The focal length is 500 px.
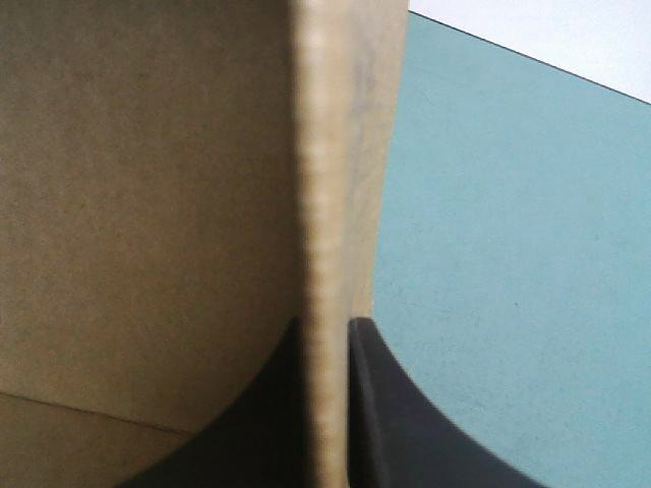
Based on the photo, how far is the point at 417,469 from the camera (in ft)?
0.207

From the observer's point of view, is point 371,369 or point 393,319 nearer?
point 371,369

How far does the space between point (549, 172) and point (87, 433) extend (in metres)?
0.366

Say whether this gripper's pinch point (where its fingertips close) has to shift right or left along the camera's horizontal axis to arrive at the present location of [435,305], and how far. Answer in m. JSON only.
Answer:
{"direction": "right", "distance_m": 0.079}

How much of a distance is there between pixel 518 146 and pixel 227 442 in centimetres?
39.6

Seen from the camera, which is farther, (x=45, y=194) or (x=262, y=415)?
(x=45, y=194)

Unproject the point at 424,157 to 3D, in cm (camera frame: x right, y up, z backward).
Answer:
(8.0, 5.1, -40.4)

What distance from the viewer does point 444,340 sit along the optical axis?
0.355 meters

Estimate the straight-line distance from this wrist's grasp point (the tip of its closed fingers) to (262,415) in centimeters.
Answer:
4.7

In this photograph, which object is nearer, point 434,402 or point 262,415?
point 262,415

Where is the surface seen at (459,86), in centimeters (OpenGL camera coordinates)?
(11.5, 11.4, -43.0)

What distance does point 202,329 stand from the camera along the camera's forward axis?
0.192 metres

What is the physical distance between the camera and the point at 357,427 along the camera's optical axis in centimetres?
8.5

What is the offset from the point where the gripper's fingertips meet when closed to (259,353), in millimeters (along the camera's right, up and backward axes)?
(-26, -18, -67)

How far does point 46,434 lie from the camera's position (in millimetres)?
202

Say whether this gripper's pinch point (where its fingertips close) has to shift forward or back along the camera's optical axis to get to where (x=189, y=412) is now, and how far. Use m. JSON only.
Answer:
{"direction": "forward", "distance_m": 0.076}

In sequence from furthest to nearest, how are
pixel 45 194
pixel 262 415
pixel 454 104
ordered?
pixel 454 104 → pixel 45 194 → pixel 262 415

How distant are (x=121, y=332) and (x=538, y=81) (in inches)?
15.49

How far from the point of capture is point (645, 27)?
46.9 cm

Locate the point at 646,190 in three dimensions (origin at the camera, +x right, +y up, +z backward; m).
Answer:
(0.260, 0.024, -0.410)

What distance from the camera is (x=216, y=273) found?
0.187 meters

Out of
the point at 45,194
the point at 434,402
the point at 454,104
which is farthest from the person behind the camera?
the point at 454,104

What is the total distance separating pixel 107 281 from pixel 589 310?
33.2 centimetres

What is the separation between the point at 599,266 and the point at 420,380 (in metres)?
0.166

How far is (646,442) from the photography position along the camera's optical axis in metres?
0.343

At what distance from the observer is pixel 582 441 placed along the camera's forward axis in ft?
1.116

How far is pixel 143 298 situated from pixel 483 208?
0.917 ft
